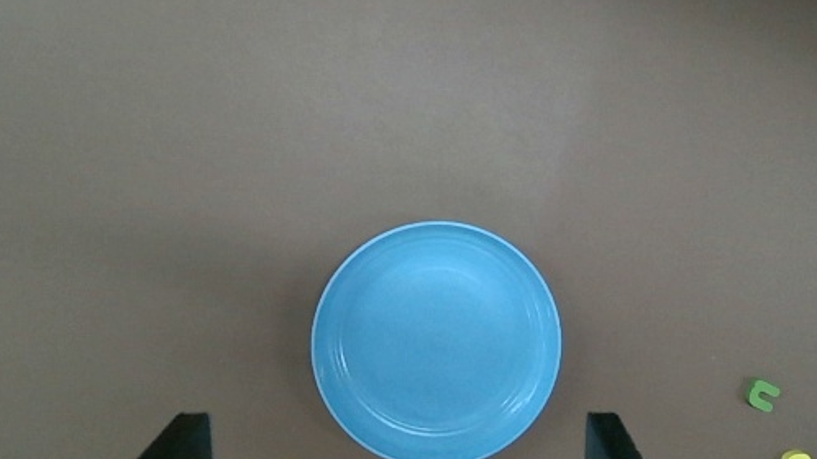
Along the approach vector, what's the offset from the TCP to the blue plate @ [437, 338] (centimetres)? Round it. Counting only the direction the gripper points, the blue plate @ [437, 338] is ahead of the jaw tips by 35 cm.
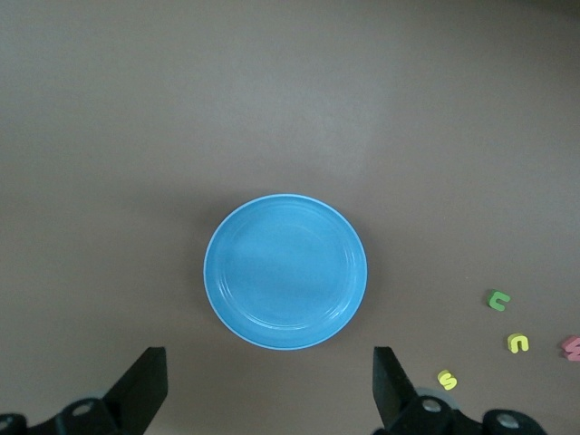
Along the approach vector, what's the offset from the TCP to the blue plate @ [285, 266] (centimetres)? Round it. Counting only the direction the gripper points, the blue plate @ [285, 266] is ahead of the jaw tips by 28 cm.
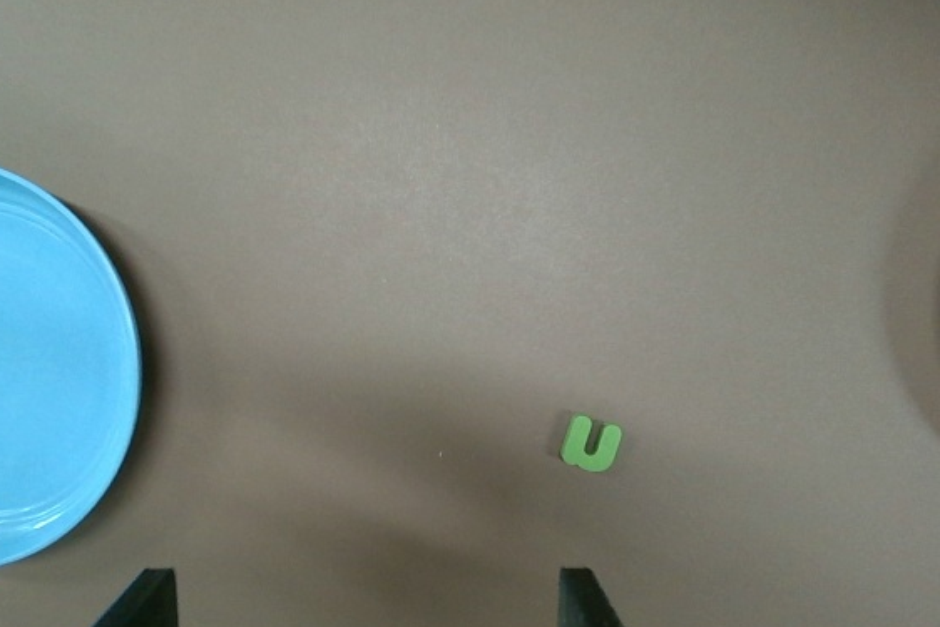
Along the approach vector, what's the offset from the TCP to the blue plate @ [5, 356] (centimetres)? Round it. Counting only the direction the gripper points, the blue plate @ [5, 356] is ahead of the jaw tips by 17 cm.
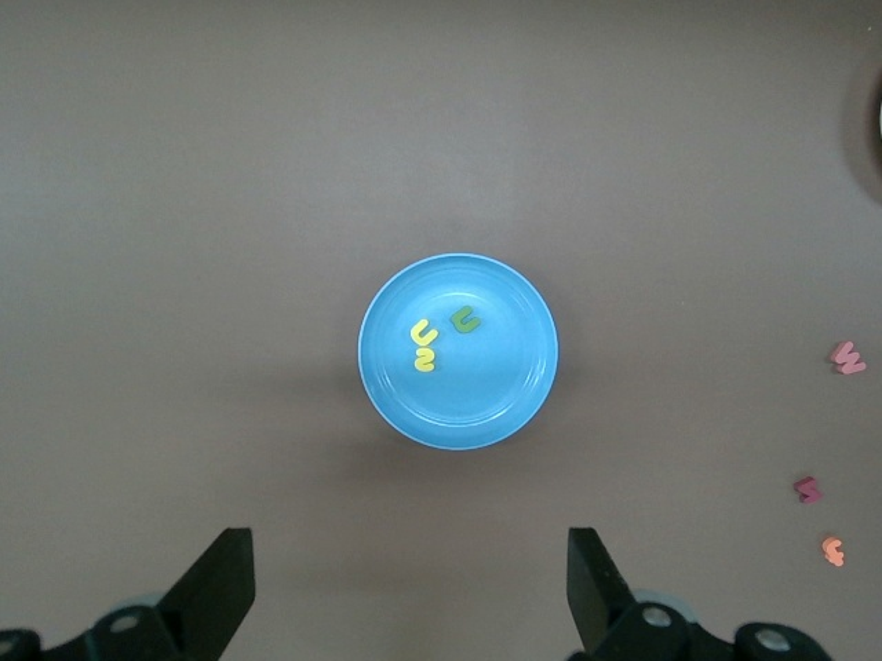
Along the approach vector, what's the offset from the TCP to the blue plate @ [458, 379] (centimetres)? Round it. Counting only the direction the gripper points, the blue plate @ [458, 379] is ahead of the jaw tips by 39 cm.
